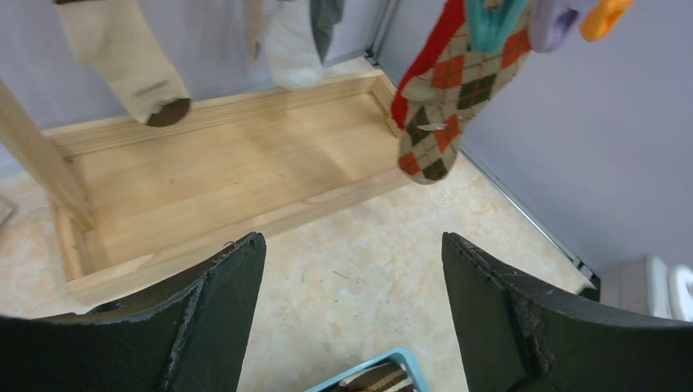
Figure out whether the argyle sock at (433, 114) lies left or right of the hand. right
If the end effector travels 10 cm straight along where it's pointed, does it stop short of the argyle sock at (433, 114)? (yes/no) Yes
